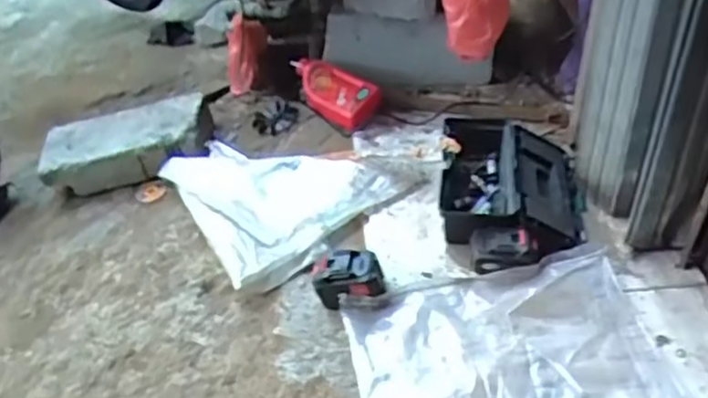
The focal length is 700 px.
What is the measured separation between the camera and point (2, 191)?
5.367 ft

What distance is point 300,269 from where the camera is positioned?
129.1cm

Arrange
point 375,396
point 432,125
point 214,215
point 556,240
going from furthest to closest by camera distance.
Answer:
1. point 432,125
2. point 214,215
3. point 556,240
4. point 375,396

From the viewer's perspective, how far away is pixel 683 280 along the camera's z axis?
123.8cm

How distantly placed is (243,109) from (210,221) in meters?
0.417

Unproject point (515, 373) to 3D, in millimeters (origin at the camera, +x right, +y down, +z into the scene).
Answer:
(252, 271, 1082)

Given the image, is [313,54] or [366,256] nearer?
[366,256]

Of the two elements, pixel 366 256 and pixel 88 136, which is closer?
pixel 366 256

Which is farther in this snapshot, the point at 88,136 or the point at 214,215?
the point at 88,136

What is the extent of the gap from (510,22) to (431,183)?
634 mm

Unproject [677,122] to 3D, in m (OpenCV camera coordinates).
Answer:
(0.536, -0.126, 1.155)

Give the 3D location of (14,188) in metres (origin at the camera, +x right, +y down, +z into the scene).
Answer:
(-0.801, -0.025, 1.641)

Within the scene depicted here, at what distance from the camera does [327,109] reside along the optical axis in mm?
1531

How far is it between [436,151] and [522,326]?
389 millimetres

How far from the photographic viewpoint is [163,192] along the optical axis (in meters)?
1.554

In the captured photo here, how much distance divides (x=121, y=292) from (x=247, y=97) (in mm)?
580

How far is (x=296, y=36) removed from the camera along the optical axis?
67.84 inches

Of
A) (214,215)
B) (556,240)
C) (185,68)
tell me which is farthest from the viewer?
(185,68)

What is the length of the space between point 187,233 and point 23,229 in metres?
0.400

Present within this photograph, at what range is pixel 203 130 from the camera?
5.232 ft

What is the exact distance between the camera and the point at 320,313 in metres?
1.240

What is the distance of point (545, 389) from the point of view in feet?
3.483

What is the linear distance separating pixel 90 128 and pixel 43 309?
16.75 inches
